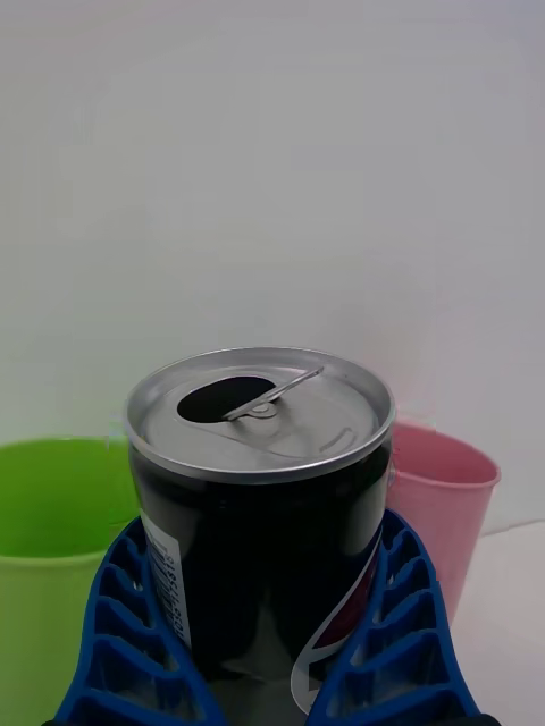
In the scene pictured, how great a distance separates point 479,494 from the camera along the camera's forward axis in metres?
0.412

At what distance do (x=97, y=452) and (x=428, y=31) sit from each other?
0.536m

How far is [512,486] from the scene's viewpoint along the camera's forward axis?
74.6 centimetres

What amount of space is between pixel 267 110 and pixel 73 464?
35.6cm

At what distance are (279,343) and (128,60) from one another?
0.274 m

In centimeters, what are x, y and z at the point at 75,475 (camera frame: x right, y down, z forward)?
(-16.3, 9.2, 37.1)

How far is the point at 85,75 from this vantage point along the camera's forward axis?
0.335m

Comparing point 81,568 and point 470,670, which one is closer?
point 81,568

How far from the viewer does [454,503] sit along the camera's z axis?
405 millimetres

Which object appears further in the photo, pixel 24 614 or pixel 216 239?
pixel 216 239

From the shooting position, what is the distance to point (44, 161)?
1.093ft

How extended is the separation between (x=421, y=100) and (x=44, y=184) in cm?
39.4

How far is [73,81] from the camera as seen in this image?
33.2cm

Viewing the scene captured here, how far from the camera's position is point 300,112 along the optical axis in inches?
16.50

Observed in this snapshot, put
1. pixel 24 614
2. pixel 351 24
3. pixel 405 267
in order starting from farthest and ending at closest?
1. pixel 405 267
2. pixel 351 24
3. pixel 24 614

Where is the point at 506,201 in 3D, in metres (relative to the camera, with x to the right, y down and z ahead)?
(0.301, -0.209, 0.564)

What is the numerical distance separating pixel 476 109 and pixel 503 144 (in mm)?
60

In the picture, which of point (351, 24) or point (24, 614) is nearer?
point (24, 614)

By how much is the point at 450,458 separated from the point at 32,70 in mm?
540

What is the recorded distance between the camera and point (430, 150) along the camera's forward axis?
498 millimetres

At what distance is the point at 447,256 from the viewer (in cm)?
54.3

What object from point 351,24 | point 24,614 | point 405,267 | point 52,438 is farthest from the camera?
point 405,267

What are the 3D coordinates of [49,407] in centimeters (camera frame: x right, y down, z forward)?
(-18.7, 3.6, 37.6)
